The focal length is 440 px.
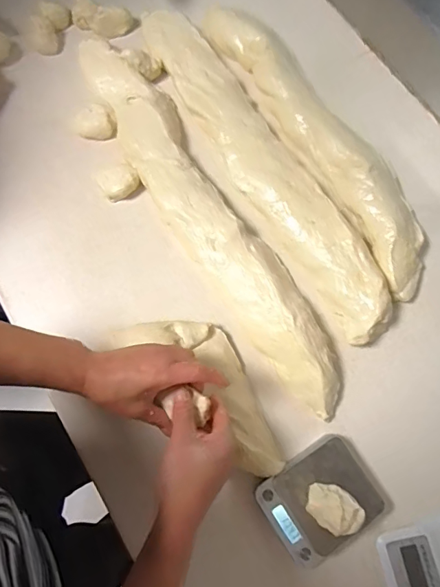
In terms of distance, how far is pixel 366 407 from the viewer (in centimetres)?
59.1

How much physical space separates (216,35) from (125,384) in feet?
2.013

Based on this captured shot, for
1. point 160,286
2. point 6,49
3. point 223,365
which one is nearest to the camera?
point 223,365

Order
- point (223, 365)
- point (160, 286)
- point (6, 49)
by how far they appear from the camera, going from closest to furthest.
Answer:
point (223, 365) < point (160, 286) < point (6, 49)

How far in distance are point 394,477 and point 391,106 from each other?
60.2cm

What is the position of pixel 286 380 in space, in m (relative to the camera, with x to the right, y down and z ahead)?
(0.087, 0.114, 0.577)

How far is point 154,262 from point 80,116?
0.275 m

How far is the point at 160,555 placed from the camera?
0.365 meters

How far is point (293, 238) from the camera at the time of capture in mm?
626

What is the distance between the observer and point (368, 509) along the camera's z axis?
520mm

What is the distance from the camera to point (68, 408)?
1.936ft

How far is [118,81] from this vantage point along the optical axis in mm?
696

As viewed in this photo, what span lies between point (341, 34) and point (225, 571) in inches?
33.87

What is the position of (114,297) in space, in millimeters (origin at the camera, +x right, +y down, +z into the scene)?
(-149, 6, 621)

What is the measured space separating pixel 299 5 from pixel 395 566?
2.929ft

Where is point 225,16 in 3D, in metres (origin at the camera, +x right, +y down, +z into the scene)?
(0.010, -0.453, 0.718)

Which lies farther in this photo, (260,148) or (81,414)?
(260,148)

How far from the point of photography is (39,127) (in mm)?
708

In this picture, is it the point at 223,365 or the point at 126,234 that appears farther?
the point at 126,234

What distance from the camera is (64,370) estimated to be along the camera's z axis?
423 millimetres

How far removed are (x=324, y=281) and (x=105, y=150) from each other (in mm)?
391

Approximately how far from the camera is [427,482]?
1.832 feet

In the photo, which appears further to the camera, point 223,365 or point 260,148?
point 260,148
